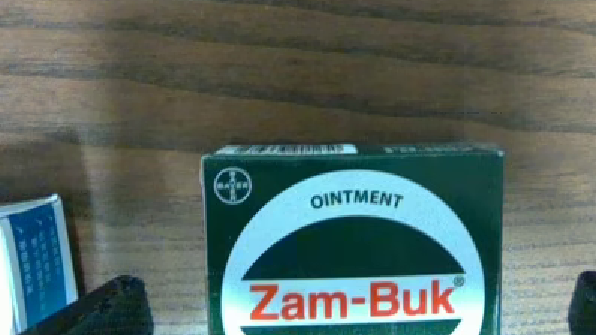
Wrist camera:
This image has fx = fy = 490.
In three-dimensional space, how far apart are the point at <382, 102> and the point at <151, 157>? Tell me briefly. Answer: Roughly 6.0 cm.
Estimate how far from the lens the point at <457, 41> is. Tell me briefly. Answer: 12.0 cm, roughly.
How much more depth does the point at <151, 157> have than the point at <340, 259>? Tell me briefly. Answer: Estimated 2.6 cm.
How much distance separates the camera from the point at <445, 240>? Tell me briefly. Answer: Its depth is about 10.0 cm.
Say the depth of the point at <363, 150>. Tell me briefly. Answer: Approximately 11.1 cm.
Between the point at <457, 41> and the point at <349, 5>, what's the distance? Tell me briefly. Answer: 2.9 cm or so.
